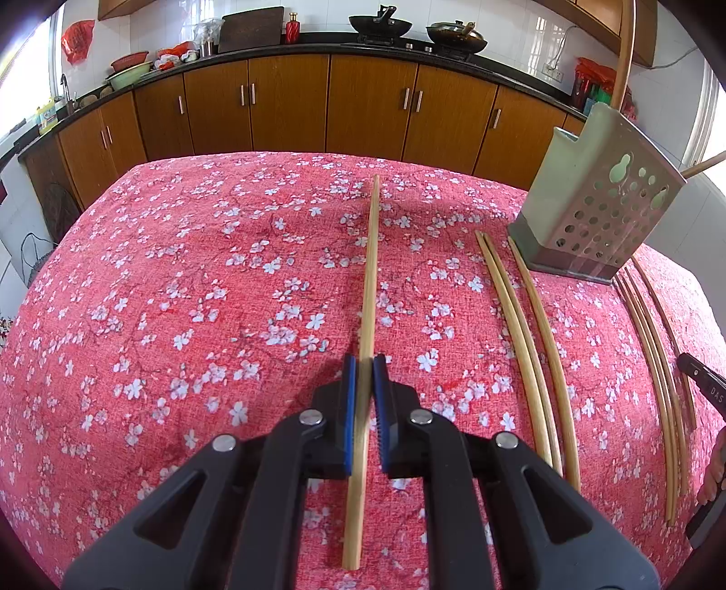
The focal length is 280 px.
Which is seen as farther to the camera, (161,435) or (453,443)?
(161,435)

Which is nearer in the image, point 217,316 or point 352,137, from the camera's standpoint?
point 217,316

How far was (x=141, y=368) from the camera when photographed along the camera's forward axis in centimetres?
11.3

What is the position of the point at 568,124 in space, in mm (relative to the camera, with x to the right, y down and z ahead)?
(1093, -907, 949)

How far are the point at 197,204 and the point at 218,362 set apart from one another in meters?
0.157

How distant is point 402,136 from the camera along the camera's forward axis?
3.894 ft

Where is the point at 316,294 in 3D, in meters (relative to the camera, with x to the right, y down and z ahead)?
(-0.025, -0.001, 0.158)

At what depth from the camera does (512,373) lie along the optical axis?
0.453 feet

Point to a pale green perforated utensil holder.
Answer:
(599, 204)

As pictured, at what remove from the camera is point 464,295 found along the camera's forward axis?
171 millimetres

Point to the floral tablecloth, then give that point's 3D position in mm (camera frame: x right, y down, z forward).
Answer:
[182,295], at (-110, -1, 146)

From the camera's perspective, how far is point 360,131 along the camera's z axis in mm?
1179

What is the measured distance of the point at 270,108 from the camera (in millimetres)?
1074

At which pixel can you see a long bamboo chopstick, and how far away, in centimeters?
(370, 272), 16.5 centimeters

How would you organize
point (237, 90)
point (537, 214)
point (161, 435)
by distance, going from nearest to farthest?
point (161, 435) → point (537, 214) → point (237, 90)

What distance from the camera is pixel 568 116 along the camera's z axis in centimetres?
91.7

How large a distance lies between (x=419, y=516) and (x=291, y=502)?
8.0 centimetres

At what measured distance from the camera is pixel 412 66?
903 mm

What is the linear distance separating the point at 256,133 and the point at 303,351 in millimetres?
1440

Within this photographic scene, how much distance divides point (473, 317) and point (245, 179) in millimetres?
231
